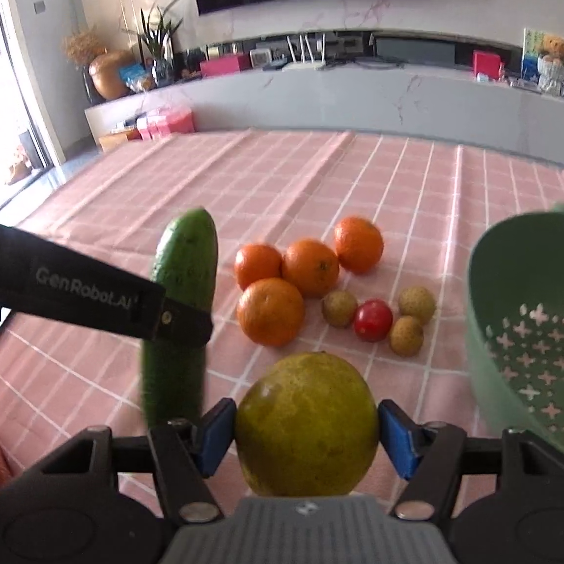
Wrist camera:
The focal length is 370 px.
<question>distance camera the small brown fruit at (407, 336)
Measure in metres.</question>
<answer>0.234 metres.</answer>
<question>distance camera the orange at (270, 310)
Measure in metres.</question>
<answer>0.240 metres.</answer>
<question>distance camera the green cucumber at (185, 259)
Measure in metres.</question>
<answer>0.162 metres.</answer>
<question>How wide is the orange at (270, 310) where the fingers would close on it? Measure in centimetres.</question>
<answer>4.6 centimetres.</answer>
